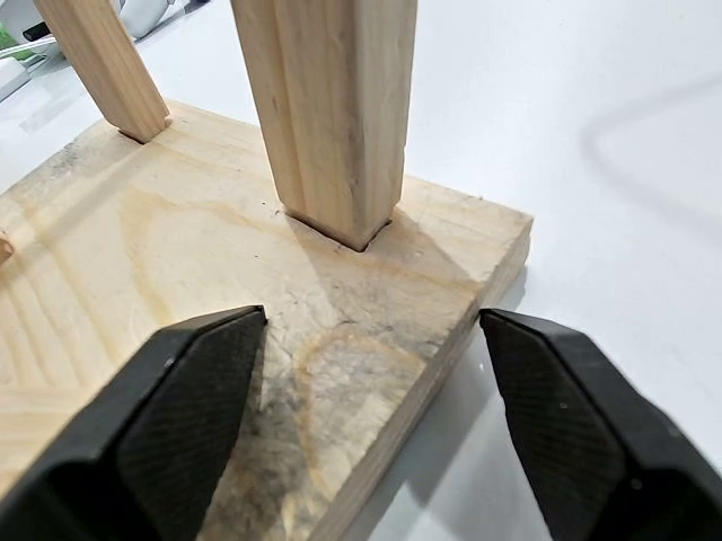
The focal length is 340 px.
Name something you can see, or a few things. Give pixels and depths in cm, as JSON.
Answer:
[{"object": "seat board", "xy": [169, 224], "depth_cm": 13.3}]

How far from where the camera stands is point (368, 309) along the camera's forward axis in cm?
9.6

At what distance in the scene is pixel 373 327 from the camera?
3.66 inches

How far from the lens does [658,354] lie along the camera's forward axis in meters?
0.102

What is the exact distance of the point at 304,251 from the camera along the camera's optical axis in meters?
0.112

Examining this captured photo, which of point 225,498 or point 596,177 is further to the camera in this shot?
point 596,177

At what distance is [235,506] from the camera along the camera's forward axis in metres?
0.076

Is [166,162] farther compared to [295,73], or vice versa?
[166,162]

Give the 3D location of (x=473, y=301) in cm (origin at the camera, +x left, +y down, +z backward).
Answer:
(-3.0, 0.2, -9.7)

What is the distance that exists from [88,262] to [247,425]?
0.329 ft

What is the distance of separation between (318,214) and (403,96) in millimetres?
41

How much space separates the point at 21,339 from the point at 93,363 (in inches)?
1.44

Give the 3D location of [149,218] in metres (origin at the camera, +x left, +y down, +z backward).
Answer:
(0.088, -0.031, -0.138)

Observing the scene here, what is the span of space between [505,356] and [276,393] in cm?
5.7

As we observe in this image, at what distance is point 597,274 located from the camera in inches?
4.80

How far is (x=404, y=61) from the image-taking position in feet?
0.273

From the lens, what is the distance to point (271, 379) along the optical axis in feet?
0.295

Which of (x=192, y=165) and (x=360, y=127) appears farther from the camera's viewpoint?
(x=192, y=165)
